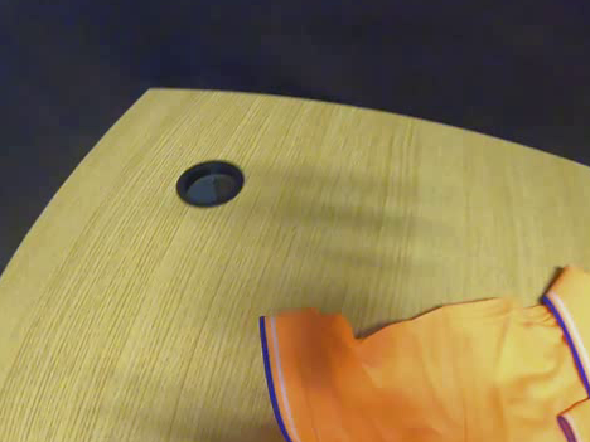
### Report the depth value at the surface at (177, 283). Give it in cm. No need to be exact.
Roughly 28 centimeters from the viewpoint.

### Range to the surface at (507, 3) in cm? No need to be exact.
It's 24 centimeters away.

### What distance separates the surface at (277, 195) from the camera in cm? No need to be exact.
Maybe 33 centimeters.

### Which is the closer of the two, the surface at (37, 86) or the surface at (478, 204)?
The closer one is the surface at (478, 204).

### How much larger is the depth of the surface at (367, 122) than that of the surface at (235, 377) in cm? No need to be exact.
by 16 centimeters

